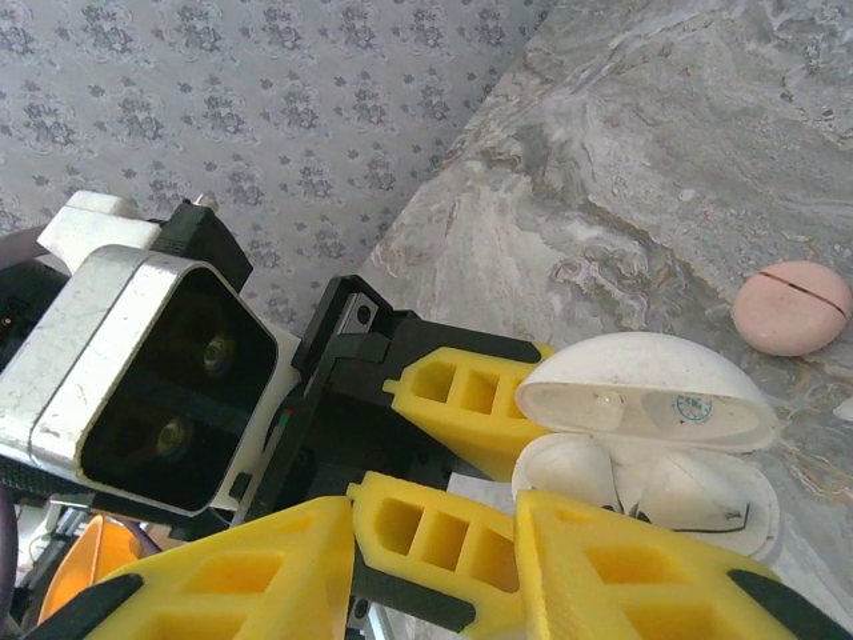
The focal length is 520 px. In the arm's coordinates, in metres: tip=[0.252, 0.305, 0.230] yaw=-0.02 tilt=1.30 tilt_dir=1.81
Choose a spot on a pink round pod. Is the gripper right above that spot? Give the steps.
Pink round pod: pixel (792, 307)
Going straight down, the gripper lands at: (514, 551)
Offset right in the image ≈ 0.068 m
Offset up in the image ≈ 0.137 m
Image right, in the arm's axes = (cos(yaw), sin(yaw)) = (cos(-0.02), sin(-0.02)) = (1.000, -0.020)
Image up, in the arm's axes = (-sin(yaw), cos(yaw)) = (0.020, 1.000)
Move = offset right * image right + offset up * image up = 0.068 * (1.000, -0.020) + 0.137 * (0.020, 1.000) = (0.071, 0.136) m
Target = tip + move = (0.252, 0.305) + (0.071, 0.136) = (0.323, 0.441) m
Length of the move = sqrt(0.071^2 + 0.136^2) = 0.153 m
Lined up (within 0.02 m)? 0.153 >= 0.02, so no
